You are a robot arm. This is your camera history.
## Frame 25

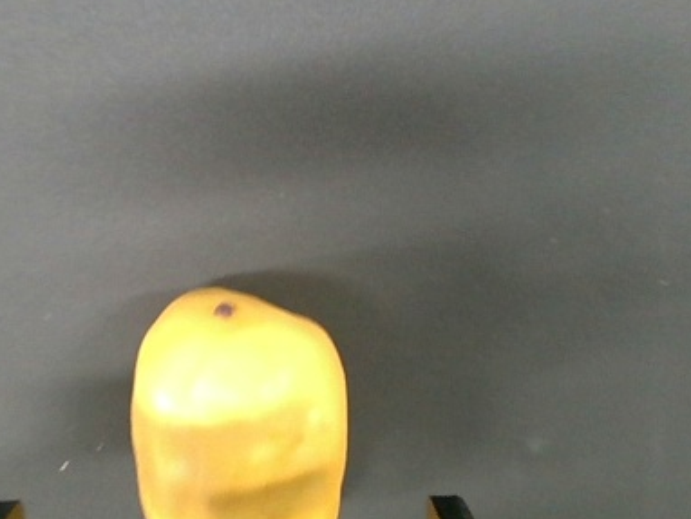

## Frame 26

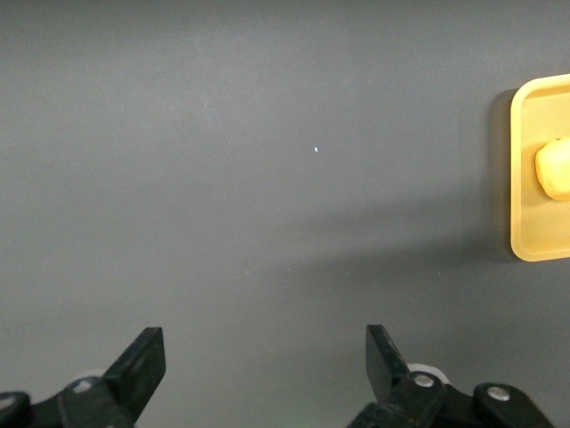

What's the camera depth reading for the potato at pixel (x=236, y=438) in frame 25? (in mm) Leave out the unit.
177

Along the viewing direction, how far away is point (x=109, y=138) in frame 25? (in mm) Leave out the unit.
183

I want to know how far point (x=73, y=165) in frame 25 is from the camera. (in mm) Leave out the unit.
184

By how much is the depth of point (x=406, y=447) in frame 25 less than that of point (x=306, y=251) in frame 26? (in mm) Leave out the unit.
314

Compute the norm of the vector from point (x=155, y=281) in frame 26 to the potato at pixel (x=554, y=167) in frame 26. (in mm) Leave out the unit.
621

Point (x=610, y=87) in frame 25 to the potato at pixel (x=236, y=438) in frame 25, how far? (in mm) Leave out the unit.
138

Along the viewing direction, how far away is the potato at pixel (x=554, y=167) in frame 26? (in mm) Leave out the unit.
477

